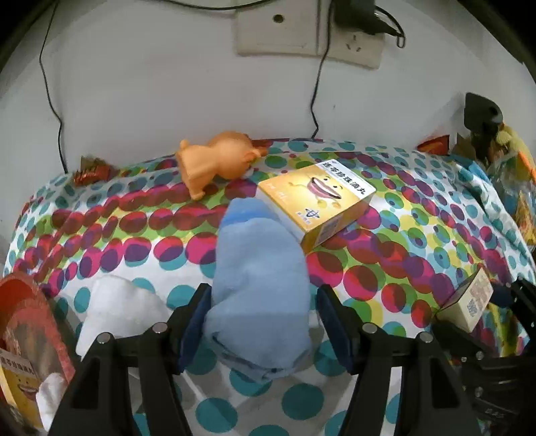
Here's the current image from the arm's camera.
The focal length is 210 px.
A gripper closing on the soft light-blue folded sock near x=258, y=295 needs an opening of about 0.049 meters.
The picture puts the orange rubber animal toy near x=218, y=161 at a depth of 0.164 meters.
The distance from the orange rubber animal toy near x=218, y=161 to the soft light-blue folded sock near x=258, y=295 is 0.122 meters.
